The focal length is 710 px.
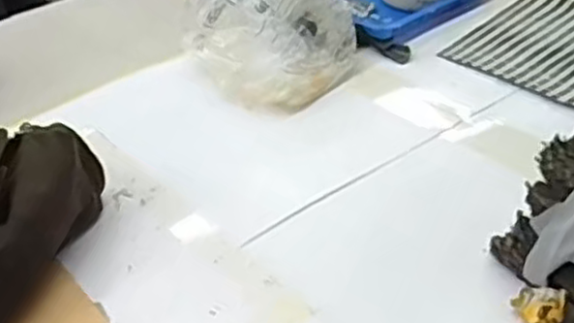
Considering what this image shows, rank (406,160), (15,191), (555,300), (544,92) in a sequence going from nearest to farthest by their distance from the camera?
1. (555,300)
2. (15,191)
3. (406,160)
4. (544,92)

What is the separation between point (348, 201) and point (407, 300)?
150 millimetres

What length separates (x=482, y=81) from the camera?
0.938 m

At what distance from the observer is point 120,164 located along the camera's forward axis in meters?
0.852

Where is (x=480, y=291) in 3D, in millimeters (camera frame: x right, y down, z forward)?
(169, 114, 629)

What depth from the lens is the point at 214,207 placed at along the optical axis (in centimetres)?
84.4

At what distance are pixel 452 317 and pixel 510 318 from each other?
47 mm

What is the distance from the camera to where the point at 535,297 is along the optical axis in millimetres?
604

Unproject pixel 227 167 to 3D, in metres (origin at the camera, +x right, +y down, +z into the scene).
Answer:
(-0.074, 0.007, 0.883)

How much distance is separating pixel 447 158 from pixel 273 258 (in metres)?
0.245

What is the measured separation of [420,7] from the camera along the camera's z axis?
42.79 inches

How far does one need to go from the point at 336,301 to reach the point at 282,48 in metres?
0.409

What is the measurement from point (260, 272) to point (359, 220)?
117mm

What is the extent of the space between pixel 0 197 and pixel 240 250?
0.781 ft

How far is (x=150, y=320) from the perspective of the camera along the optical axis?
2.107 ft

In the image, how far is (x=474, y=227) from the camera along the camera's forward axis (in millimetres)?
699

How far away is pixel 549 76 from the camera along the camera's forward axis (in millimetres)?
931

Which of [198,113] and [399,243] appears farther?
[198,113]

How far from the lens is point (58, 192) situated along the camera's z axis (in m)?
0.692

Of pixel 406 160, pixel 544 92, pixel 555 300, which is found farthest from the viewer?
pixel 544 92

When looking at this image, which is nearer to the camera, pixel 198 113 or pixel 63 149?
pixel 63 149

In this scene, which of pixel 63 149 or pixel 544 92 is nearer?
pixel 63 149

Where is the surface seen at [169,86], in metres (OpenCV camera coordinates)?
(-0.158, -0.100, 0.946)
